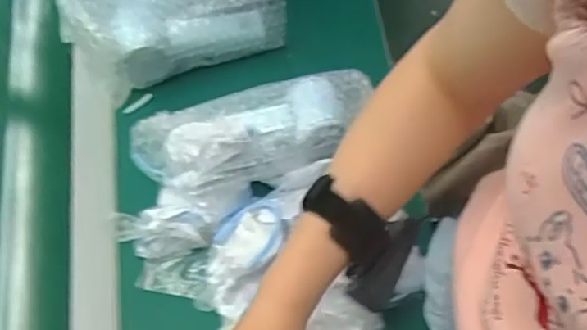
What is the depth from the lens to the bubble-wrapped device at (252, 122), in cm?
55.8
